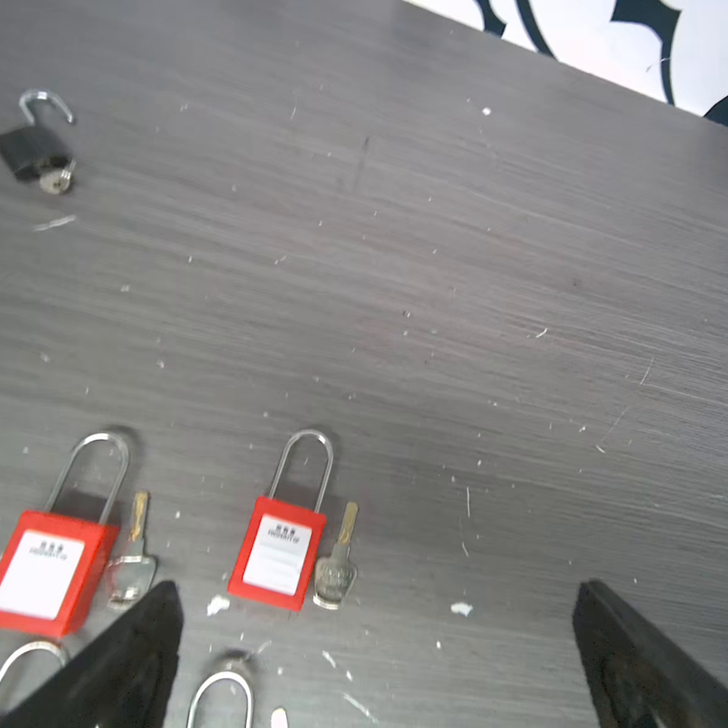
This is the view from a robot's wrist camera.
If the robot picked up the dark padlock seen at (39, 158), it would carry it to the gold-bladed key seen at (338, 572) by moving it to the right in the frame.
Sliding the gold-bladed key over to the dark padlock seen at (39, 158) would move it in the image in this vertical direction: up.
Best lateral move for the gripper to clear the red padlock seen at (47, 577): right.
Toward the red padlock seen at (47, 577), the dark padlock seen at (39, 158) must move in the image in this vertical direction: down.
